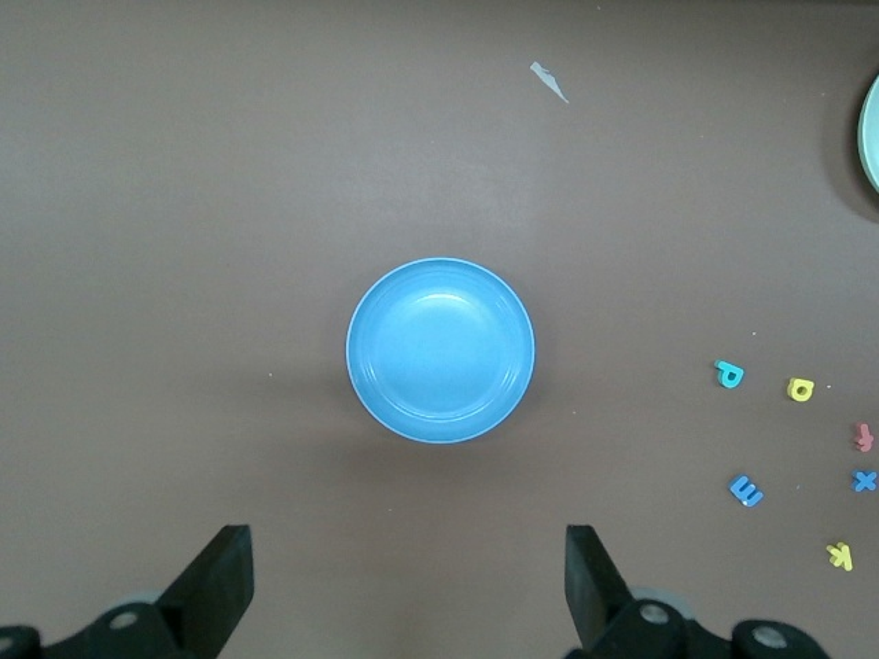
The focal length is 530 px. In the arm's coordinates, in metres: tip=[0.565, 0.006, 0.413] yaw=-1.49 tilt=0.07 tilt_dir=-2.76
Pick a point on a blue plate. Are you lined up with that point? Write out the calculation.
Blue plate: at (441, 335)
Spot straight below the gripper: (426, 335)
Offset right in the picture ≈ 0.016 m
Offset up in the picture ≈ -0.001 m
Picture right, in the arm's axes = (cos(yaw), sin(yaw)) = (cos(-1.49), sin(-1.49)) = (0.081, -0.997)
Picture up, in the arm's axes = (-sin(yaw), cos(yaw)) = (0.997, 0.081)
Move = offset right * picture right + offset up * picture up = 0.016 * (0.081, -0.997) + (-0.001) * (0.997, 0.081) = (0.000, -0.016) m
Target = tip + move = (0.565, 0.006) + (0.000, -0.016) = (0.565, -0.010) m
Distance to move = sqrt(0.000^2 + (-0.016)^2) = 0.016 m
Lined up (within 0.02 m)? 0.016 < 0.02, so yes
